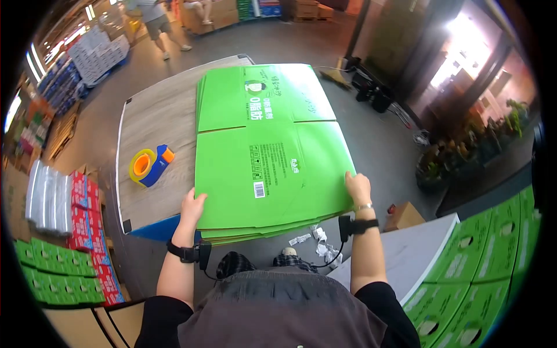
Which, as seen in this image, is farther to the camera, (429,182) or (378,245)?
(429,182)

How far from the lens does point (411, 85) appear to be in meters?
1.865

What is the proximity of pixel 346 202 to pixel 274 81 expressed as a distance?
52.8 cm

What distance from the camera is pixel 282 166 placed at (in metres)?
0.504

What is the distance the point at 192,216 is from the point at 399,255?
2.930 feet

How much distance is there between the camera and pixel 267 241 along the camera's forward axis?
115.4cm

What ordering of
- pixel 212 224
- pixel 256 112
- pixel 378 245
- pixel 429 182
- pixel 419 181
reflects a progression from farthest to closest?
pixel 419 181 > pixel 429 182 > pixel 256 112 > pixel 212 224 > pixel 378 245

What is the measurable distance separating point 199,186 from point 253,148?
0.624 ft

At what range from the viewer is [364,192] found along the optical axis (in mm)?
405

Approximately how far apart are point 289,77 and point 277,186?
18.76 inches

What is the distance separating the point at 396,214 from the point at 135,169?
1753mm

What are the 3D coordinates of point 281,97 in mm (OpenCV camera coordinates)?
(22, -258, 621)

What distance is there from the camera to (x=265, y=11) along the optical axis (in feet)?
9.544

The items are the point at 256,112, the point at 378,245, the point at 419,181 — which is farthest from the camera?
the point at 419,181

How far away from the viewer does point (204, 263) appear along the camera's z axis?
357 millimetres

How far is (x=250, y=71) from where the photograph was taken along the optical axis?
68.5 centimetres

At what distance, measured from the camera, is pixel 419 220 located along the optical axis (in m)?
1.134

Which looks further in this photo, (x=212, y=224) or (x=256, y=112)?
(x=256, y=112)

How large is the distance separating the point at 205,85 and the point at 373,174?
1668mm

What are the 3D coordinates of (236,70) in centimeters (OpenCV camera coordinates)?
(-17.1, -43.0, 68.8)

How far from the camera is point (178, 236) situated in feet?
1.047

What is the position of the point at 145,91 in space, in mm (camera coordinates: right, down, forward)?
(-651, -382, 659)

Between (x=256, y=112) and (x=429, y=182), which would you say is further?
(x=429, y=182)
